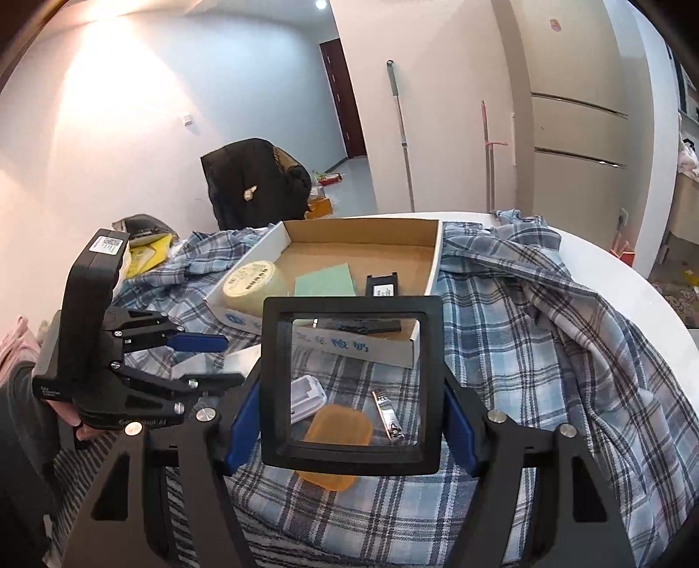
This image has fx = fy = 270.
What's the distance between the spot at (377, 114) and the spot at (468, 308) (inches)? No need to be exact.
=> about 62 inches
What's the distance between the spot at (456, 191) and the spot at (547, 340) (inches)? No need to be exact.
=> about 62 inches
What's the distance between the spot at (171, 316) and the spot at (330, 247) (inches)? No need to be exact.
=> about 11 inches
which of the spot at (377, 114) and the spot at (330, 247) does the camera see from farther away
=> the spot at (377, 114)
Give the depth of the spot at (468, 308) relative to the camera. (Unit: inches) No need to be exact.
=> about 10 inches
